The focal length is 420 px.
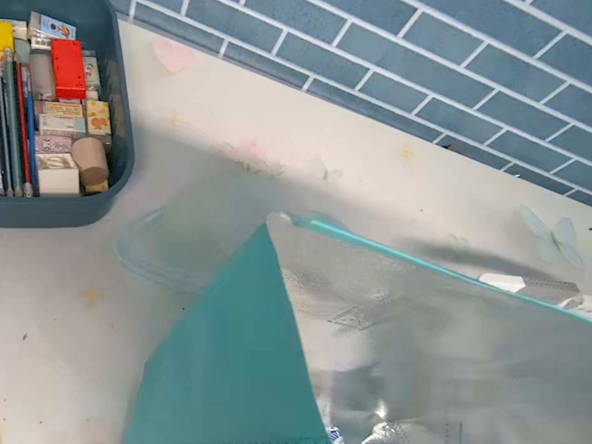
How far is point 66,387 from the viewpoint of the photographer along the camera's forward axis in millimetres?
296

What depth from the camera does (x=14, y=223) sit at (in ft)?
1.02

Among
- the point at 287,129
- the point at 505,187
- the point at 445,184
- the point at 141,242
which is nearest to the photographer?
the point at 141,242

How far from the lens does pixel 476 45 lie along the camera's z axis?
1.939 feet

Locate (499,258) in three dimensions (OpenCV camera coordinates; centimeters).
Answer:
(25.6, 5.0, 64.0)

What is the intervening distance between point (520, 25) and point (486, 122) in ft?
0.46

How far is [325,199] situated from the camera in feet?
1.74

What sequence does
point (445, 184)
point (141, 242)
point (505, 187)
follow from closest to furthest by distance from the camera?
point (141, 242) < point (445, 184) < point (505, 187)

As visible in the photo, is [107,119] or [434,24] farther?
[434,24]

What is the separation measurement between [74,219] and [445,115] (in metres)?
0.53

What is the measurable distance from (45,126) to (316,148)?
1.056ft

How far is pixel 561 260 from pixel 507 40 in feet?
1.00

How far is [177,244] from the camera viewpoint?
15.79 inches

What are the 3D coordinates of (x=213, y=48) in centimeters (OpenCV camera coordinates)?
(-11.4, -21.3, 57.0)

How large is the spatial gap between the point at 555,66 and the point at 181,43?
454mm

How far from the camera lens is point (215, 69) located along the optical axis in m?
0.54

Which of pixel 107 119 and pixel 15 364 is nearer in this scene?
pixel 15 364

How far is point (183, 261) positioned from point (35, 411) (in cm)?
17.7

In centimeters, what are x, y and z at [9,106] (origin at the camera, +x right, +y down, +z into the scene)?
(-26.1, -10.0, 34.7)

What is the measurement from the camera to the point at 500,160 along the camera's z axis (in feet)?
2.45

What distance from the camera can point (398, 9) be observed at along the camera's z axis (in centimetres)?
54.9

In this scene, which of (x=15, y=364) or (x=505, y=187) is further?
(x=505, y=187)

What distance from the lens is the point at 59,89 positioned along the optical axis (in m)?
0.38
